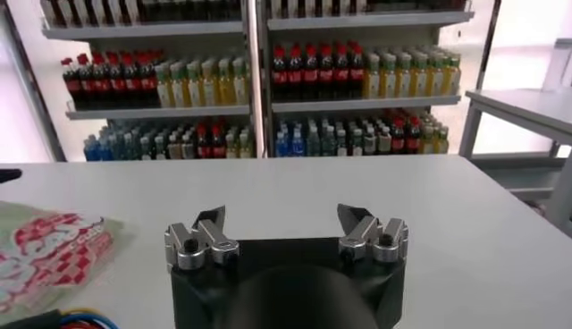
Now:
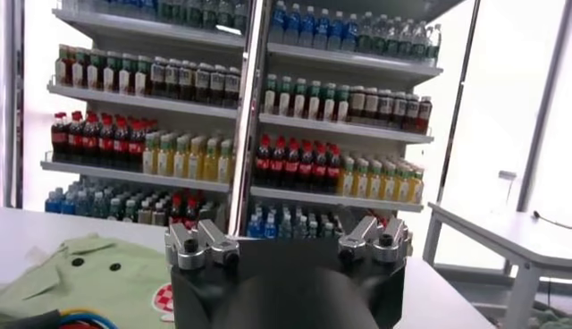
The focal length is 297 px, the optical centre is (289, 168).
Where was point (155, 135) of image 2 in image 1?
[164, 66]
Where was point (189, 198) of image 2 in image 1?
[213, 126]
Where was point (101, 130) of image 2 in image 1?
[110, 71]
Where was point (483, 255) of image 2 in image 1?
[528, 139]
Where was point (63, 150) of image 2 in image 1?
[82, 98]
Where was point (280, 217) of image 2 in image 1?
[306, 131]
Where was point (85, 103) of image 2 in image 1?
[86, 43]
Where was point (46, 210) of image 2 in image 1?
[87, 158]
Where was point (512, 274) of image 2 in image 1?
[560, 155]
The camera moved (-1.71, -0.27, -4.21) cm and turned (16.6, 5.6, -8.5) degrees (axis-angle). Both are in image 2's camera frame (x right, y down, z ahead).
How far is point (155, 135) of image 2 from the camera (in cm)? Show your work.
Match in image 1: (164, 66)
Lens distortion: small
Without the rotation = (164, 66) rotated by (-16.6, -5.6, 8.5) degrees = (148, 134)
Parallax in x = 148 - 155 = -7 px, too small to triangulate
Estimated depth ≈ 143.7 cm
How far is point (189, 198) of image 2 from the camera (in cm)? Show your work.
Match in image 1: (213, 126)
Lens distortion: small
Without the rotation = (213, 126) rotated by (-16.6, -5.6, 8.5) degrees = (182, 199)
Parallax in x = 182 - 189 = -7 px, too small to triangulate
Estimated depth ≈ 151.6 cm
